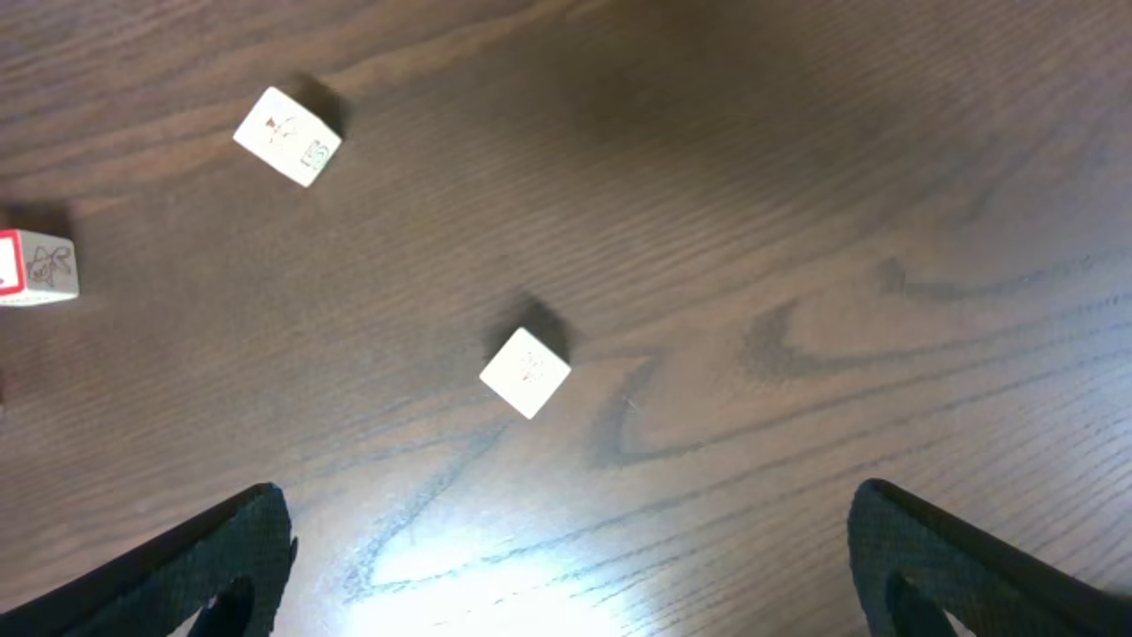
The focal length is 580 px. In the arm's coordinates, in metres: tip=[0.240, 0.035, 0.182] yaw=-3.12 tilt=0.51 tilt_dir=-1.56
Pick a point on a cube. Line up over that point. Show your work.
Cube: at (38, 255)
Spot straight below the gripper: (559, 416)
Error right in the picture ≈ -0.246 m
Error up in the picture ≈ 0.075 m
Picture right, in the arm's axes = (cos(yaw), sin(yaw)) = (cos(-3.12), sin(-3.12)) = (-1.000, -0.022)
Picture up, in the arm's axes = (-sin(yaw), cos(yaw)) = (0.022, -1.000)
Move = error right × picture right + error up × picture up = -0.246 × (-1.000, -0.022) + 0.075 × (0.022, -1.000) = (0.248, -0.070) m
Goal = tip + move = (0.240, 0.035) + (0.248, -0.070) = (0.488, -0.035) m
Distance to move = √(0.248² + (-0.070)²) = 0.258 m
Lined up before the move (within 0.02 m)? 0.258 ≥ 0.02, so no
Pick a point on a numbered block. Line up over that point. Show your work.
Numbered block: at (524, 374)
Spot straight below the gripper: (559, 416)
Error right in the picture ≈ -0.017 m
Error up in the picture ≈ 0.021 m
Picture right, in the arm's axes = (cos(yaw), sin(yaw)) = (cos(-3.12), sin(-3.12)) = (-1.000, -0.022)
Picture up, in the arm's axes = (-sin(yaw), cos(yaw)) = (0.022, -1.000)
Move = error right × picture right + error up × picture up = -0.017 × (-1.000, -0.022) + 0.021 × (0.022, -1.000) = (0.017, -0.021) m
Goal = tip + move = (0.240, 0.035) + (0.017, -0.021) = (0.257, 0.014) m
Distance to move = √(0.017² + (-0.021)²) = 0.027 m
Lined up before the move (within 0.02 m)? 0.027 ≥ 0.02, so no
